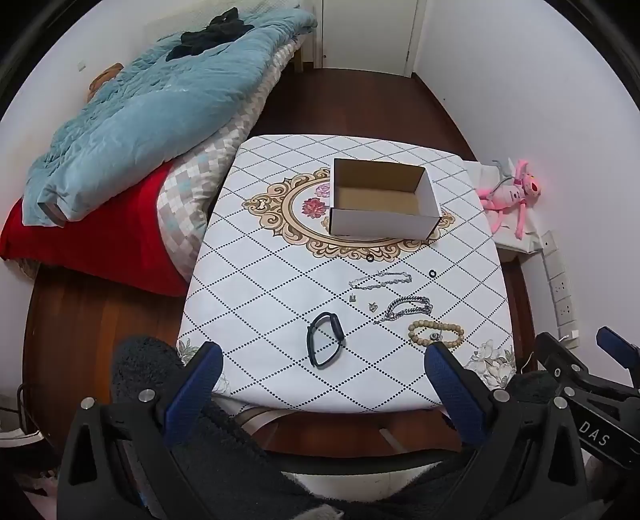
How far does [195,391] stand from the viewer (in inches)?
3.01

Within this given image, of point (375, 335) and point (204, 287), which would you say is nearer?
point (375, 335)

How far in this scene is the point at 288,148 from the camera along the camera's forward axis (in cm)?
50.8

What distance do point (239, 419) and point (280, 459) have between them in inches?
3.72

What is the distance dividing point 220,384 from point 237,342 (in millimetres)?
68

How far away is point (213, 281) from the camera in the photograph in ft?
1.219

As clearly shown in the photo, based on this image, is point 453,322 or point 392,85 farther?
point 392,85

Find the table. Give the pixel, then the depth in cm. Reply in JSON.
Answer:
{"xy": [260, 320], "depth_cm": 34.8}

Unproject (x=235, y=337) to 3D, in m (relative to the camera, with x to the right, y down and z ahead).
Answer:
(-0.127, 0.097, 0.336)

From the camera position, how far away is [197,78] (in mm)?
427

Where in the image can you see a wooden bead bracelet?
(436, 335)

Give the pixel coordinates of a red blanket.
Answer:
(79, 235)

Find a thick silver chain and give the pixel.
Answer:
(407, 307)

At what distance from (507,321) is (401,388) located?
0.236 meters

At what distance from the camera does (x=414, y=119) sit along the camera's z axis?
132.8cm

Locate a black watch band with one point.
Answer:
(326, 338)

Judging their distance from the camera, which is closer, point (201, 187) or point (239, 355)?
point (239, 355)

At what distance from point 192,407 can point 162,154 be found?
1.688ft

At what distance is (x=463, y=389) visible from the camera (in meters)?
0.073

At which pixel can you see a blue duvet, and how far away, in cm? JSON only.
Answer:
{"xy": [151, 107], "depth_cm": 35.4}

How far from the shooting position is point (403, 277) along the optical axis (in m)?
0.381

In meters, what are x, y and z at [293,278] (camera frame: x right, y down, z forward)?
(-0.044, 0.010, 0.377)

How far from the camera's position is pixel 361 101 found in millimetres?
1397
